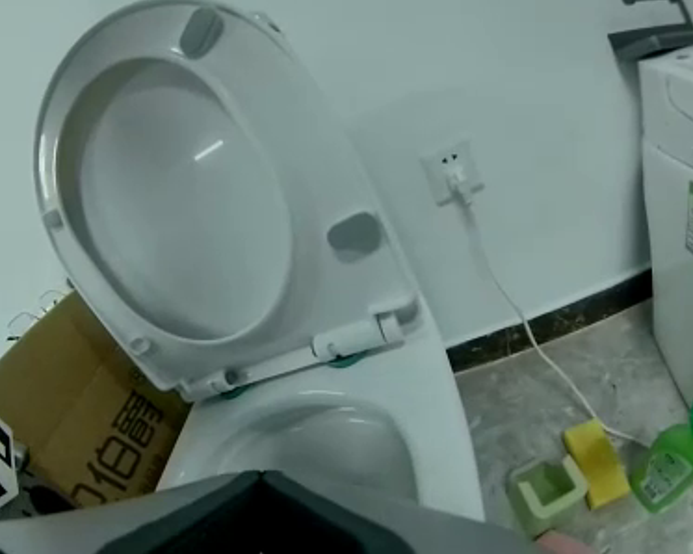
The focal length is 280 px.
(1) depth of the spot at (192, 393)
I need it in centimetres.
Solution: 31 cm.
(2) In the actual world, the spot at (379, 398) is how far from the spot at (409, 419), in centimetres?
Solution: 4 cm.
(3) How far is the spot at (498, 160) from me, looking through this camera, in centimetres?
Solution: 44 cm.
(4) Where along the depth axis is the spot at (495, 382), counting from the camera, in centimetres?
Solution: 59 cm.
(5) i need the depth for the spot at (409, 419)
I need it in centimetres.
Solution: 21 cm.
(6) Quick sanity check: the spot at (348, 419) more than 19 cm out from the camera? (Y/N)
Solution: Y.
